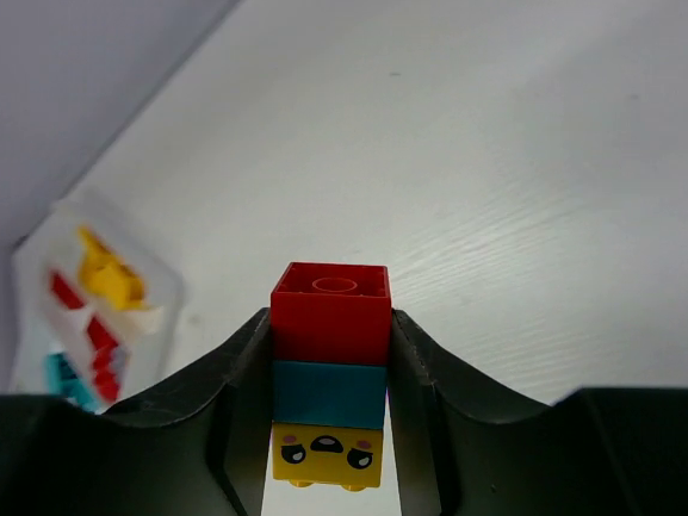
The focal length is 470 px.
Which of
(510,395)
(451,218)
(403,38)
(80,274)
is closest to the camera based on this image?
(510,395)

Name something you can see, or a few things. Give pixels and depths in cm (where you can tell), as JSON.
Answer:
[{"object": "tray", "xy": [37, 267]}, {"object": "table", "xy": [526, 184], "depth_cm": 26.0}]

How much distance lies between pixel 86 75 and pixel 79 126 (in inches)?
3.76

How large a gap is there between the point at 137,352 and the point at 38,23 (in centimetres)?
32.1

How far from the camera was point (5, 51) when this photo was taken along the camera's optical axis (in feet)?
1.44

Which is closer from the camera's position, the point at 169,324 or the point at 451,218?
the point at 451,218

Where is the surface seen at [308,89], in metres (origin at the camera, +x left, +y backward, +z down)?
(0.028, -0.366, -0.132)

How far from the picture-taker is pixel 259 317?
134mm

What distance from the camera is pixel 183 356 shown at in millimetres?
458

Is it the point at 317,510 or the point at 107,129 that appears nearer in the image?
the point at 317,510

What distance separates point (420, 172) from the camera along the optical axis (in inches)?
11.87

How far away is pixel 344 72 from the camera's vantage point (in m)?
0.34

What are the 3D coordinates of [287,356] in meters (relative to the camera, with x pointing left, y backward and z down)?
(0.015, -0.129, 0.027)

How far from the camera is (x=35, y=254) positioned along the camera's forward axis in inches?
28.67

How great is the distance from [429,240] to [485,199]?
43mm

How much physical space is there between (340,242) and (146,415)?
27.8 centimetres

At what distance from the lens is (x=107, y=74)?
0.50m

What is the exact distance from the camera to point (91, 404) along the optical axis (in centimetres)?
53.0
